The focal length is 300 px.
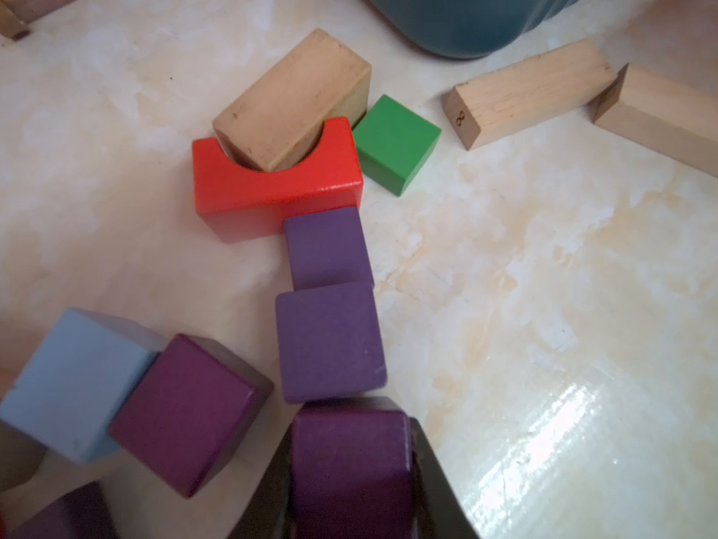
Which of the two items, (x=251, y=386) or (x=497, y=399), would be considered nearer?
(x=251, y=386)

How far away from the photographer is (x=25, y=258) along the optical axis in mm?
116

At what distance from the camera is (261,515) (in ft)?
0.205

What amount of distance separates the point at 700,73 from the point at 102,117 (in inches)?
12.04

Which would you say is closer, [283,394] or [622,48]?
[283,394]

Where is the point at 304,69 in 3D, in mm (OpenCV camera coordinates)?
(-21, -72, 114)

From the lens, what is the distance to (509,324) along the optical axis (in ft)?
0.408

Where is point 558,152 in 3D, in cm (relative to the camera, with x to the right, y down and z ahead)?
(9.5, -5.2, 14.7)

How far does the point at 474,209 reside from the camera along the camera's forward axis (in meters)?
0.136

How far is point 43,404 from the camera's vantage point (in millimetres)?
78

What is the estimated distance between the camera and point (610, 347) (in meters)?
0.125

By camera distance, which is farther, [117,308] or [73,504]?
[117,308]

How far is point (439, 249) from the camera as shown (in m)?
0.130

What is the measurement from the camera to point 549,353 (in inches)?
4.82

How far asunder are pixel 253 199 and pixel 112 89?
110 mm

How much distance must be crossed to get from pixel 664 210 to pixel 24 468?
266mm

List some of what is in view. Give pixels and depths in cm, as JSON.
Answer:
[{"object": "loose purple brick", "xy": [329, 340], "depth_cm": 9.1}]

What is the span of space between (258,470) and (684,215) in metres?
0.206
